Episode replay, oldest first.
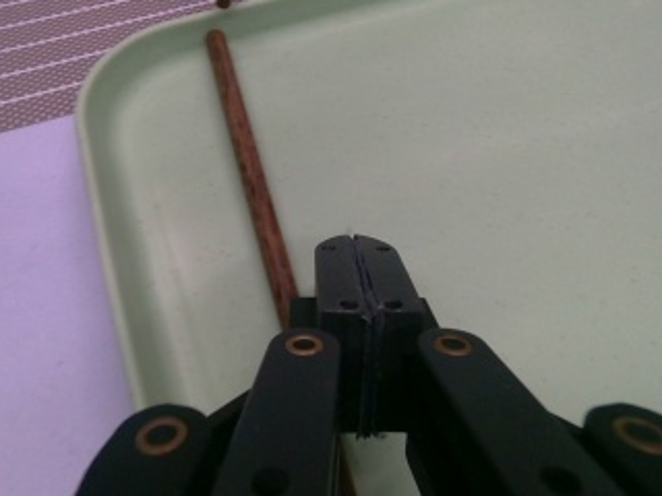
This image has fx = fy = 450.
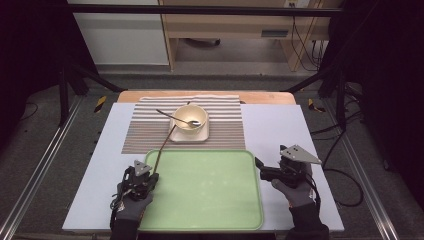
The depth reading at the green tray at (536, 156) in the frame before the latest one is 0.14 m.
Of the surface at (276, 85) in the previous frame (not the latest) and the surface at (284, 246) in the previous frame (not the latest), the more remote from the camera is the surface at (276, 85) in the previous frame (not the latest).
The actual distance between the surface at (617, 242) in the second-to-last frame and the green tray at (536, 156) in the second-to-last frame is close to 0.03 m.
